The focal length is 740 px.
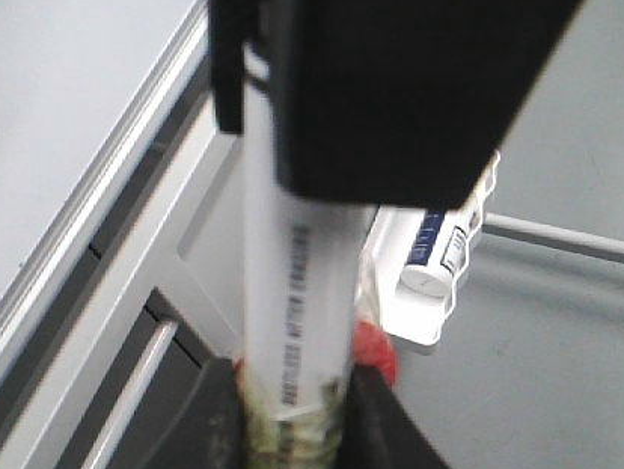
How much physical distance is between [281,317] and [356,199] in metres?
0.022

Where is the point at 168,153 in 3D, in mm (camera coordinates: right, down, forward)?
(-67, -38, 345)

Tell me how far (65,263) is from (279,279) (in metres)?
0.206

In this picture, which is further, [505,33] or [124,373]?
[124,373]

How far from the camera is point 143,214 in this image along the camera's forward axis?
1.088 feet

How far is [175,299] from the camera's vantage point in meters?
0.358

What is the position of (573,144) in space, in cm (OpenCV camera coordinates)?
(42.2, -14.7, 121.2)

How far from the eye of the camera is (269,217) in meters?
0.085

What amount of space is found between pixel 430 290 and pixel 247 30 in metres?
0.549

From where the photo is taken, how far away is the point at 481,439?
1006 mm

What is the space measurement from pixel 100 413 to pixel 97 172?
11.8cm

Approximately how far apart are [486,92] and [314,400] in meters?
0.049

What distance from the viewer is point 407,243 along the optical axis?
0.641 metres

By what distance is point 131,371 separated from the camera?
356mm

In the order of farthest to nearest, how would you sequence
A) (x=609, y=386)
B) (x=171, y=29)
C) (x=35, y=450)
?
(x=609, y=386) → (x=171, y=29) → (x=35, y=450)

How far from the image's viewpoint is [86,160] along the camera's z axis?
0.279 metres

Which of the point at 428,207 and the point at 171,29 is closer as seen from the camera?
the point at 428,207

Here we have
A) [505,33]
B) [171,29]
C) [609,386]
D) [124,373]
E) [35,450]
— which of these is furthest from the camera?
[609,386]

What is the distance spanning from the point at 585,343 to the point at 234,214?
2.532 feet

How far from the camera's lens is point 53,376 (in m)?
0.299

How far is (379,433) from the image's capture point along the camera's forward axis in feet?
0.299

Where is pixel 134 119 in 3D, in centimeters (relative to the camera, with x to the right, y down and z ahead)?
(-7.2, -4.6, 29.8)

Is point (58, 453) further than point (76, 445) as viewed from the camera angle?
No
